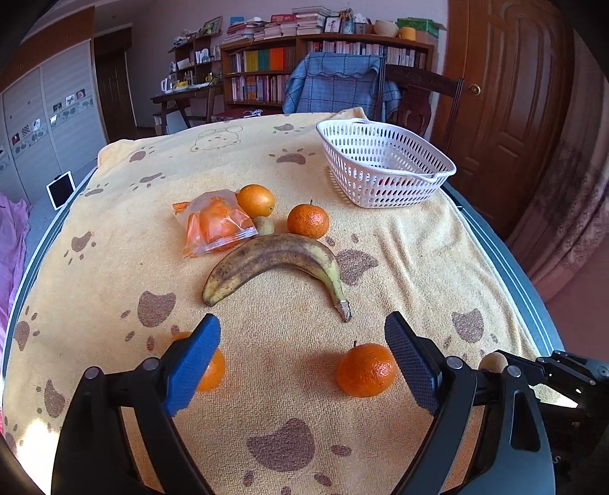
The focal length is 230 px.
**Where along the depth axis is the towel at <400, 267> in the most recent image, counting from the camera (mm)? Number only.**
216

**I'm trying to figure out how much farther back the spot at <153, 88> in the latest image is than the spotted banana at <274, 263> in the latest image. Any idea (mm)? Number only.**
2369

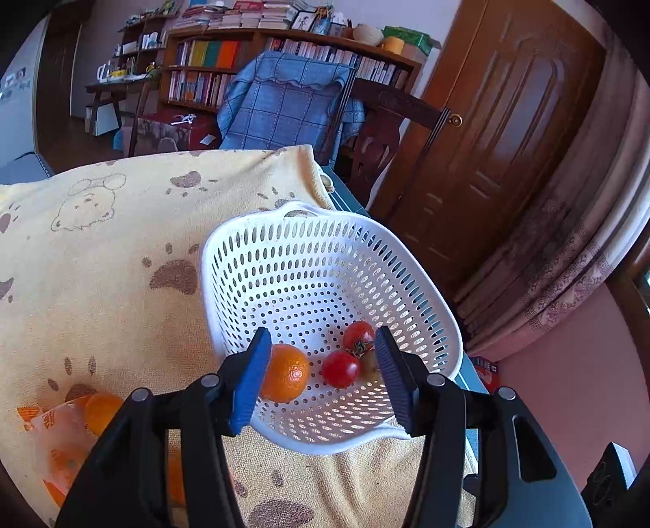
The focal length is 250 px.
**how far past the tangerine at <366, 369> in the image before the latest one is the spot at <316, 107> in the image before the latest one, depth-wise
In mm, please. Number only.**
1002

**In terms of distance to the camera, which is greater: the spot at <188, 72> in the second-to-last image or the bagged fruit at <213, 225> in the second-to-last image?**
spot at <188, 72> in the second-to-last image

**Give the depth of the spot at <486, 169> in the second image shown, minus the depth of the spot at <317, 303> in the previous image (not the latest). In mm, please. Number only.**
841

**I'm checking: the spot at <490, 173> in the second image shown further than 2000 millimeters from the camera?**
no

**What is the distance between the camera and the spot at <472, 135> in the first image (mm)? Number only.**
992

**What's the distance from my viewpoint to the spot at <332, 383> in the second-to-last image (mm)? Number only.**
144

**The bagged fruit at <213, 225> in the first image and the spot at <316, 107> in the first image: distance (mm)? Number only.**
1221

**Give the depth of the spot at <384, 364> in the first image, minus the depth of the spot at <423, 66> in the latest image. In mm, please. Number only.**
-731

